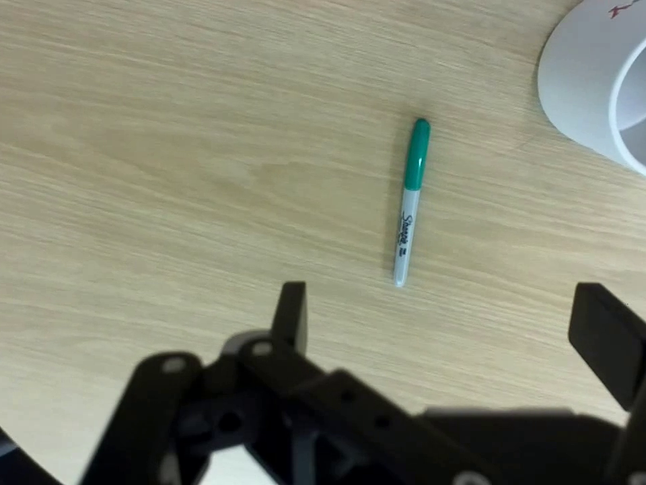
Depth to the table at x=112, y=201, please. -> Close to 38.9 cm.
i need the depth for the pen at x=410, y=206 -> Roughly 36.5 cm from the viewpoint.
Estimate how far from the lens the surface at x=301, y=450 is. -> Close to 9.7 cm.
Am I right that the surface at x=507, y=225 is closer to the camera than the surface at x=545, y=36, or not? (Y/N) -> N
